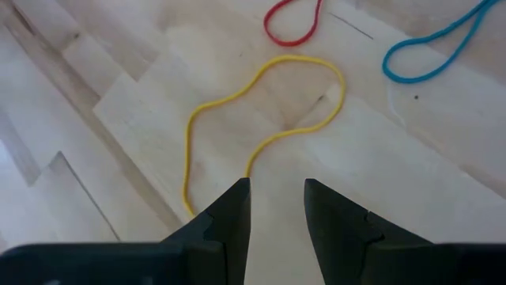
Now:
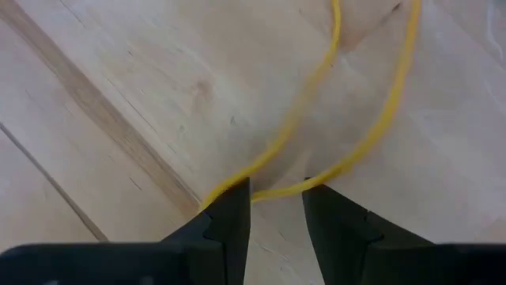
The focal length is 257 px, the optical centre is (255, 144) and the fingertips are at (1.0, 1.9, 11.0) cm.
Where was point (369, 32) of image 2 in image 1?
[302, 116]
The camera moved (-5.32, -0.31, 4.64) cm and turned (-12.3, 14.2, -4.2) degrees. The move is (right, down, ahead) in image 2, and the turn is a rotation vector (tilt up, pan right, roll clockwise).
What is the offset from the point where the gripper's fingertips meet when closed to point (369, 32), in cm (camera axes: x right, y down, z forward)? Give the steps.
In image 1: (302, 116)
Lens distortion: small
With the camera's turn undone = (302, 116) rotated by (12.3, -14.2, 4.2) degrees = (242, 60)
Shift in x = 242 − 369 = -127 px
Pixels from centre = 242 − 255 = -13 px
Depth = (focal length × move right − pixels from centre × move ahead) ÷ shift = (257 × (-5.32) − (-13) × 4.64) ÷ (-127) = (-1367.24 − (-60.32)) ÷ (-127) = -1306.92 ÷ (-127) = 10.3 cm
Right of the camera = (x − centre x) × depth ÷ focal length = (369 − 255) × 10.3 ÷ 257 = 4.6 cm
Down from the camera = (y − centre y) × depth ÷ focal length = (32 − 144) × 10.3 ÷ 257 = -4.5 cm
From the fingertips = (right, down, depth) − fingertips = (4.6, -4.5, 10.3) − (1.0, 1.9, 11.0) = (3.6, -6.4, -0.7) cm
Between the fingers? no
